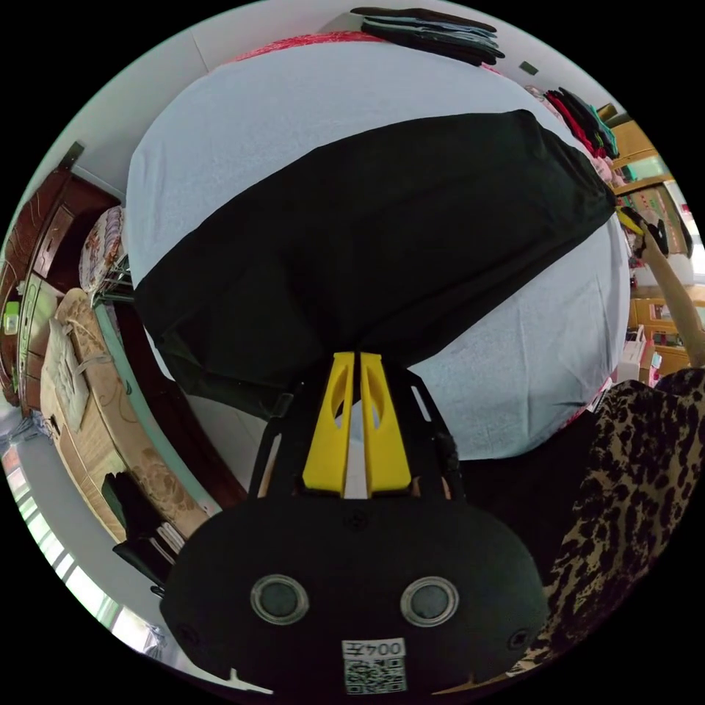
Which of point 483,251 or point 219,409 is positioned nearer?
point 483,251

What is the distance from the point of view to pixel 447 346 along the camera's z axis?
0.178m

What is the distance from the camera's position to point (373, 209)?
14.7cm

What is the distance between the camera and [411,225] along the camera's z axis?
5.99 inches

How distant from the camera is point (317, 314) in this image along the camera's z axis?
6.30 inches

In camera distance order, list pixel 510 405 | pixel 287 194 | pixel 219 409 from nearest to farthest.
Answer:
pixel 287 194 < pixel 510 405 < pixel 219 409

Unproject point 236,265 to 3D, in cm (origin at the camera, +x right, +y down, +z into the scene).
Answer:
(-10.1, -8.0, 14.8)

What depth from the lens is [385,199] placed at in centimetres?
14.6

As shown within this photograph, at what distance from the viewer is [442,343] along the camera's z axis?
173 millimetres

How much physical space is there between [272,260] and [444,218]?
0.514ft

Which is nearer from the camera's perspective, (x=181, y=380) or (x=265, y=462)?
(x=265, y=462)

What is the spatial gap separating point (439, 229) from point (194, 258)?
0.743 feet

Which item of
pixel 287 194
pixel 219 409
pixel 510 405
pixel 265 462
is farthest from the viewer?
pixel 219 409

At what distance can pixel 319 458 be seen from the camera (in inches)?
2.64

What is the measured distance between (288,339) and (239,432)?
1.072 meters

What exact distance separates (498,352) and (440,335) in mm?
74

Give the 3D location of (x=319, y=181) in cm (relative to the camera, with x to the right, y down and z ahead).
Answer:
(-3.1, -15.5, 13.9)

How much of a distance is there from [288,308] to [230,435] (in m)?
1.123

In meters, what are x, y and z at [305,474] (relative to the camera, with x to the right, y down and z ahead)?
(-0.017, 0.039, 0.062)

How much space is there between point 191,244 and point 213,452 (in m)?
1.217

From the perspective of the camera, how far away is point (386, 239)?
0.503 ft

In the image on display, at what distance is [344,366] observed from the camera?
11.1 cm
